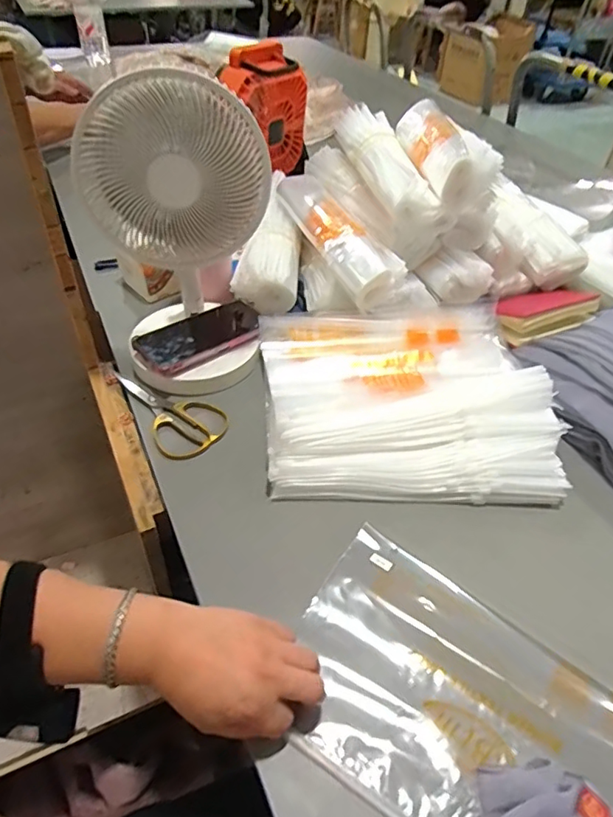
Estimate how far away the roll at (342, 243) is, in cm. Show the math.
Edge pixels: (298, 176), (391, 299)
Real size parallel to the image plane ≈ 22.5 cm
Size in the image = sqrt((391 - 298)^2 + (299 - 176)^2) = 154 px
Focal length ≈ 540 px
Depth = focal length * real size / size in the image = 540 * 22.5 / 154 = 78.9 cm
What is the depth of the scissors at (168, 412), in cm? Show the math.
Edge pixels: (113, 377), (228, 418)
Real size parallel to the image plane ≈ 14.7 cm
Size in the image = sqrt((228 - 113)^2 + (418 - 377)^2) = 122 px
Depth = focal length * real size / size in the image = 540 * 14.7 / 122 = 65.1 cm
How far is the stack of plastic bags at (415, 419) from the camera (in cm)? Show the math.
Edge pixels: (268, 425), (566, 427)
Real size parallel to the image plane ≈ 34.6 cm
Size in the image = sqrt((566 - 268)^2 + (427 - 425)^2) = 298 px
Depth = focal length * real size / size in the image = 540 * 34.6 / 298 = 62.7 cm
